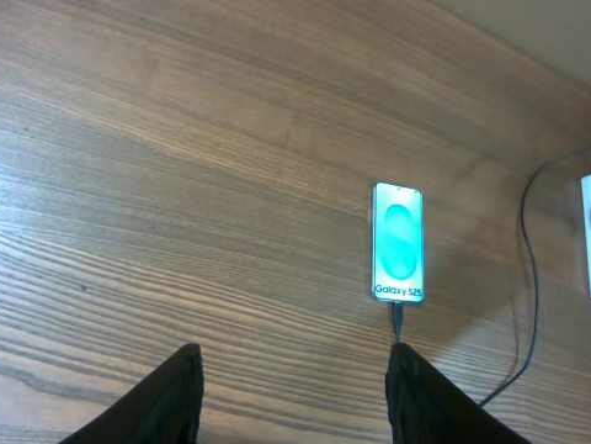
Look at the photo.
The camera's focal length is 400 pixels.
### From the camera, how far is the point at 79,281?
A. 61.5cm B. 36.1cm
B. 36.1cm

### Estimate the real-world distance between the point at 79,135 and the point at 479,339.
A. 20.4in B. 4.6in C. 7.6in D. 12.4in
A. 20.4in

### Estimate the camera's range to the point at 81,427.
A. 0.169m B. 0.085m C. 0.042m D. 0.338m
D. 0.338m

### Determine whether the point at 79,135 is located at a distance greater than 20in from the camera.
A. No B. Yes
A. No

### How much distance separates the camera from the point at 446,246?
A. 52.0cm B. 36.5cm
A. 52.0cm

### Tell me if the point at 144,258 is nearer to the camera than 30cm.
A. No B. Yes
A. No

